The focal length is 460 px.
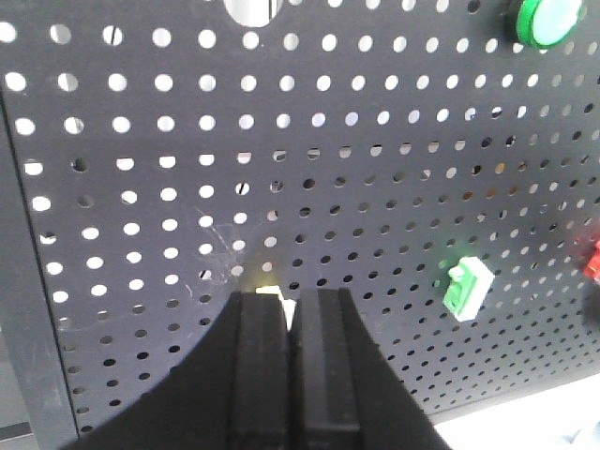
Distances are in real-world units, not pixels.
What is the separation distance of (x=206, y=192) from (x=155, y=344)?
0.093 meters

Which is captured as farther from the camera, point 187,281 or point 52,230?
point 187,281

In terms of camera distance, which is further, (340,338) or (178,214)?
(178,214)

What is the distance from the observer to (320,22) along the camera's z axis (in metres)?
0.189

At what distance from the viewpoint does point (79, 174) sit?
187mm

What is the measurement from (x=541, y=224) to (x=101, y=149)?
271 millimetres

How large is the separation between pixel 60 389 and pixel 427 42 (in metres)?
0.248

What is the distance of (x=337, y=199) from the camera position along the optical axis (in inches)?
9.27

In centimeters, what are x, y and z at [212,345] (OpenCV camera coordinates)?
(-1.4, 2.6, 8.5)

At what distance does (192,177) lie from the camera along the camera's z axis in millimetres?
204

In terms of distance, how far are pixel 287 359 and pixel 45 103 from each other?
141 mm

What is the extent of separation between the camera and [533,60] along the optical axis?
0.234 m

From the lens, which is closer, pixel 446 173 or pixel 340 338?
pixel 340 338

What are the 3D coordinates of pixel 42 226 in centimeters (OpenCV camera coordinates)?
(-10.2, 0.9, 19.3)

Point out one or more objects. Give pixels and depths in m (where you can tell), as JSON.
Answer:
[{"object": "tiny pale-yellow toggle switch", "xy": [268, 291]}, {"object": "black perforated metal board", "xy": [142, 235], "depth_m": 0.210}]

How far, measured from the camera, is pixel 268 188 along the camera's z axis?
0.219 metres

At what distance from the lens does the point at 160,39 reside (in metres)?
0.172

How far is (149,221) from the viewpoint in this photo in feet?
0.682
